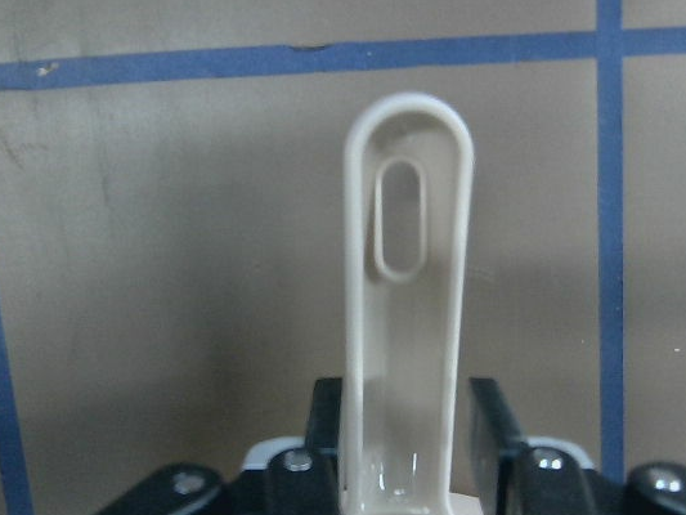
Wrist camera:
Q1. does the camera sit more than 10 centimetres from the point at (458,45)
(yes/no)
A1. Yes.

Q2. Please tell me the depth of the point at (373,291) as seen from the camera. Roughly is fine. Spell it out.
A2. Nineteen centimetres.

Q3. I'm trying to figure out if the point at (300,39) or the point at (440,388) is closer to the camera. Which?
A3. The point at (440,388).

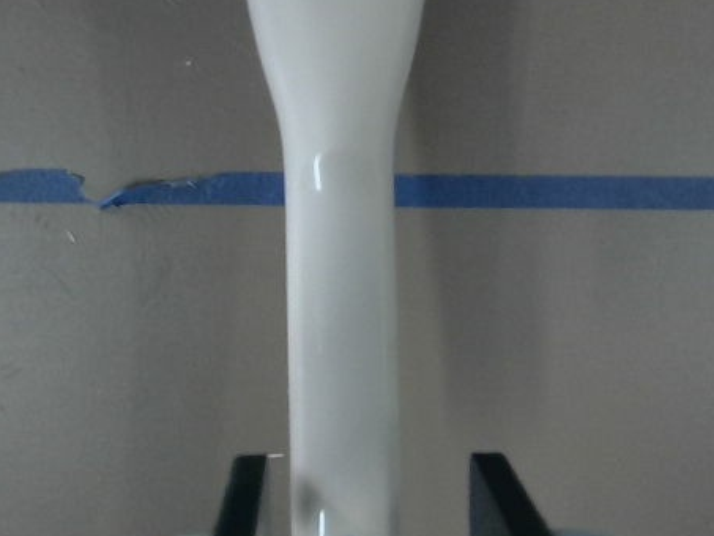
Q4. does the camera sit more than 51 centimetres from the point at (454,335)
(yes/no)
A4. No.

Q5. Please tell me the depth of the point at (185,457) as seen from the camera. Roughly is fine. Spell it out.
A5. Twenty-four centimetres.

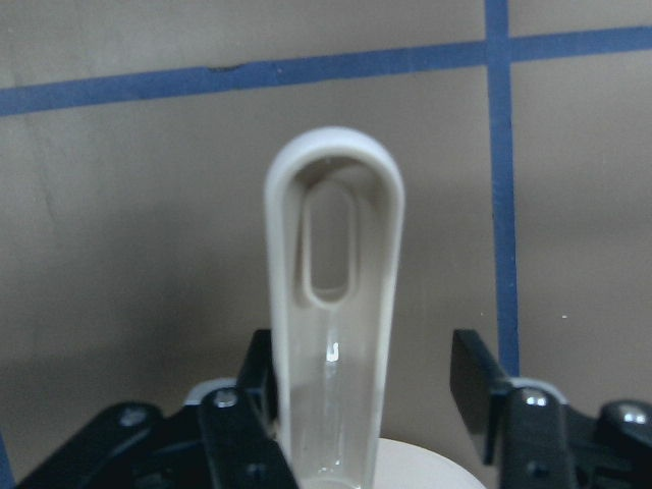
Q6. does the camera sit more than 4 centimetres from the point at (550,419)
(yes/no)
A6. Yes.

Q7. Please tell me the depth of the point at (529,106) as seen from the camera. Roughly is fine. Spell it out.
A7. Twenty centimetres.

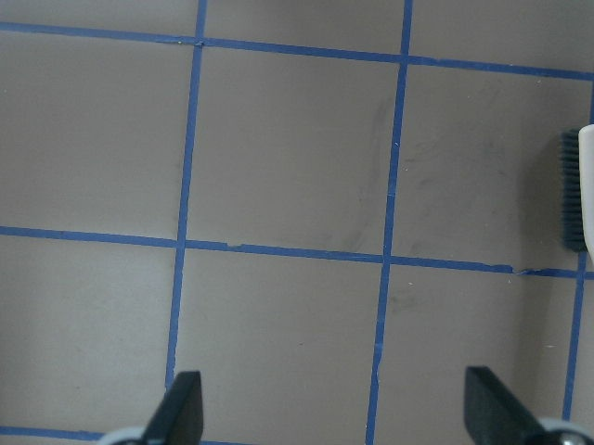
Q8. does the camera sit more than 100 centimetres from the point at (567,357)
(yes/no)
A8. No.

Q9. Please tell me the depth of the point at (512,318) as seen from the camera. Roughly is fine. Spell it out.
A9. Fifty-two centimetres.

